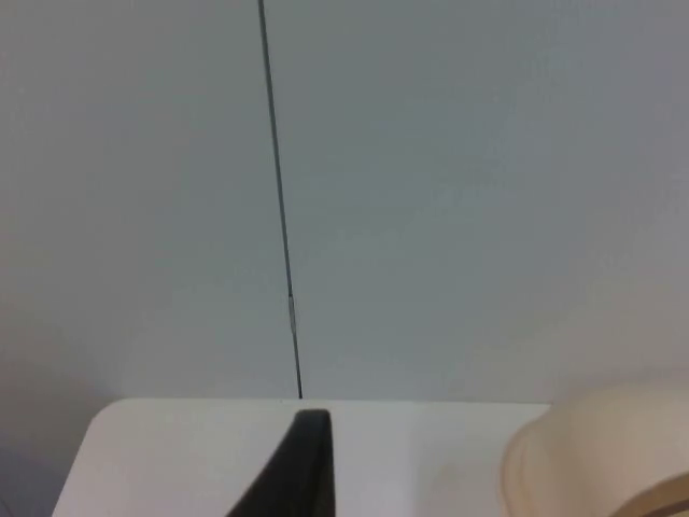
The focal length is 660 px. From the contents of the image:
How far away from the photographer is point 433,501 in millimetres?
609

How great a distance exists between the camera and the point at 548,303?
1.968 feet

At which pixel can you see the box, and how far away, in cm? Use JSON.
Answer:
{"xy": [587, 458], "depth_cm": 39.3}

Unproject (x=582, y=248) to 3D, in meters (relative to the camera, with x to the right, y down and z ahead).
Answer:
(0.197, -0.019, 0.558)

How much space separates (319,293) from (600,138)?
10.50 inches

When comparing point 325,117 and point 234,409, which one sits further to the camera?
point 234,409

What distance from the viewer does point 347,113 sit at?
0.483 meters

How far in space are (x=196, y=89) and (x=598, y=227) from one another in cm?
33.4

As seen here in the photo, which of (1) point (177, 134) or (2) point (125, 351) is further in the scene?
(2) point (125, 351)

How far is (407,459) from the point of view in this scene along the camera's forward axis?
2.120ft

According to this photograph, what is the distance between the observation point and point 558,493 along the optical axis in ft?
1.357

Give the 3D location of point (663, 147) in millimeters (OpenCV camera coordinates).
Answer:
(234, -92, 494)

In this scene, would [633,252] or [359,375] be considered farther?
[359,375]

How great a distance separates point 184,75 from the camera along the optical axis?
0.470 m

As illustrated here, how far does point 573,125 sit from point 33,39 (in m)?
0.384

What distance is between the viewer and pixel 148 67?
18.37 inches

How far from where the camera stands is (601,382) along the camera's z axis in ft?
2.188

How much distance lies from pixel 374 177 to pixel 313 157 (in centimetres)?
5.0
